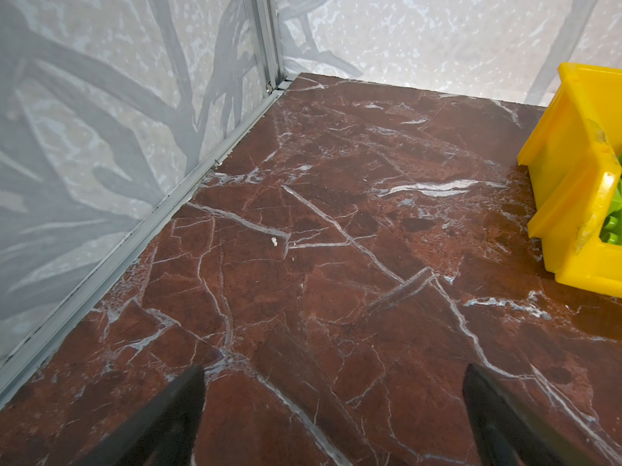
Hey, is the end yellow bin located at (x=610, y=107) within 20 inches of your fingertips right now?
yep
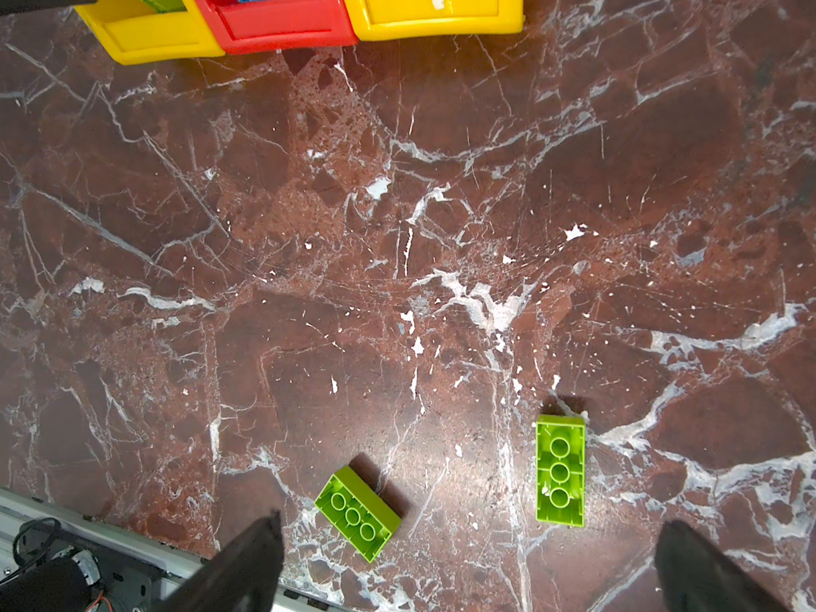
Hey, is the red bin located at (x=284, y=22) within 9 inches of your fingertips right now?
nope
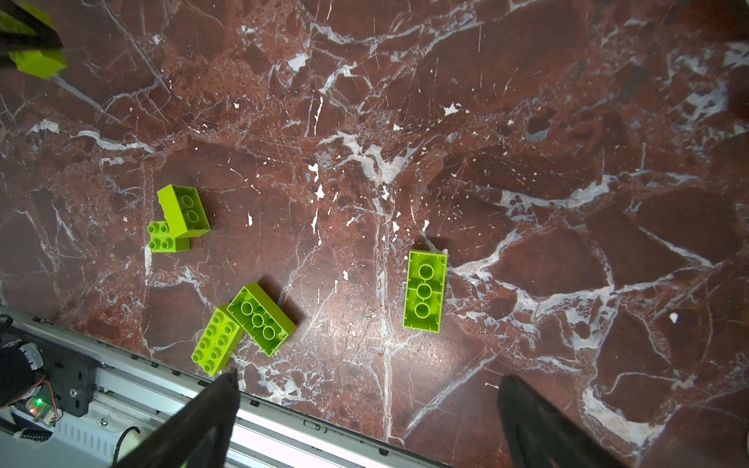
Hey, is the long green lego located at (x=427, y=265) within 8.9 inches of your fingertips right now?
yep
